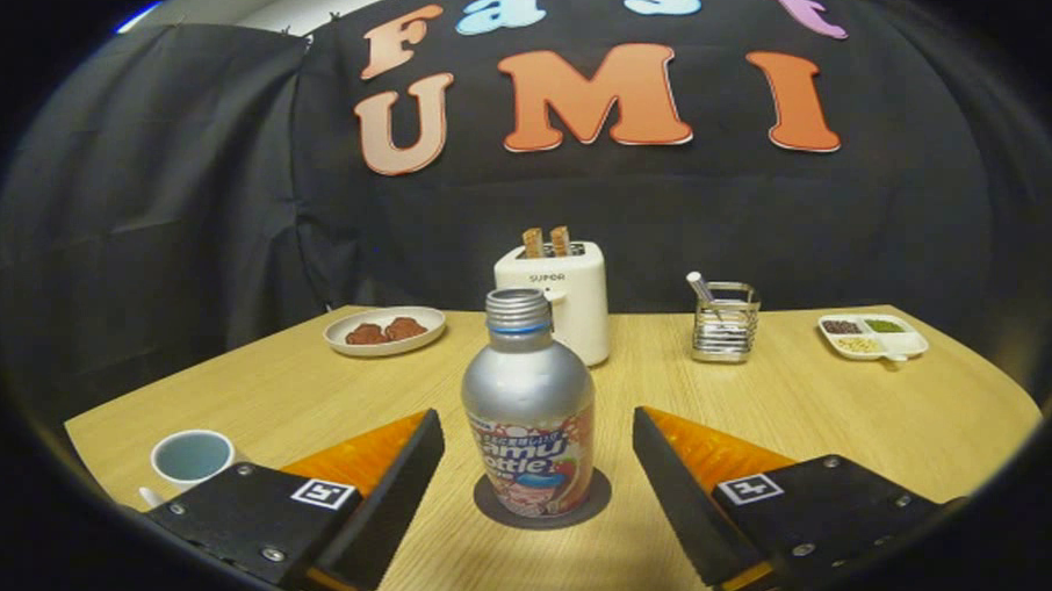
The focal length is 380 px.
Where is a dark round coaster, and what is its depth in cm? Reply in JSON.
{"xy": [600, 492], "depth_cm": 23.7}
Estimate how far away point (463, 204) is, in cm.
81.9
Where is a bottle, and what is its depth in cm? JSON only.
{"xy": [528, 382], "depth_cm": 18.7}
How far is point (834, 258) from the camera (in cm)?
58.2
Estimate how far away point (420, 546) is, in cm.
19.1
